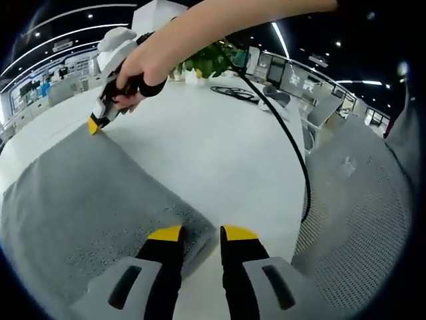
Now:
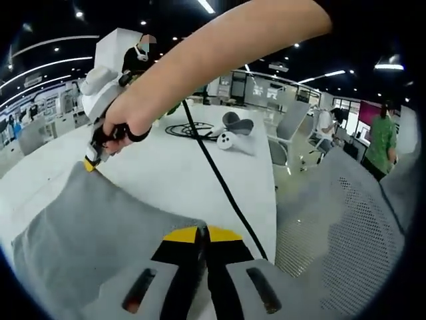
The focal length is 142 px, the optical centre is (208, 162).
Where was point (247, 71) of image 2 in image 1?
[286, 57]
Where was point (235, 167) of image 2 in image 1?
[273, 122]
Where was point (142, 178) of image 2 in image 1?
[195, 111]
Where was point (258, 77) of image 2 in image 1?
[297, 66]
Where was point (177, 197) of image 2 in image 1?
[227, 126]
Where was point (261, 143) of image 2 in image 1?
[295, 115]
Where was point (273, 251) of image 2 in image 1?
[303, 180]
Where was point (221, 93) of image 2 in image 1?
[258, 74]
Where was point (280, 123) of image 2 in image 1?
[312, 112]
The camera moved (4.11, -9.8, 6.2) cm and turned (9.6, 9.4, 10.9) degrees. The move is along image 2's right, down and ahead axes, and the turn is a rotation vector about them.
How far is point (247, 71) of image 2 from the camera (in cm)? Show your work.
Match in image 1: (286, 57)
Lens distortion: too large to triangulate
Depth by eye: about 510.1 cm
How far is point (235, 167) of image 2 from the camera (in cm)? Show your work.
Match in image 1: (273, 122)
Lens distortion: too large to triangulate
Depth by eye: about 38.6 cm
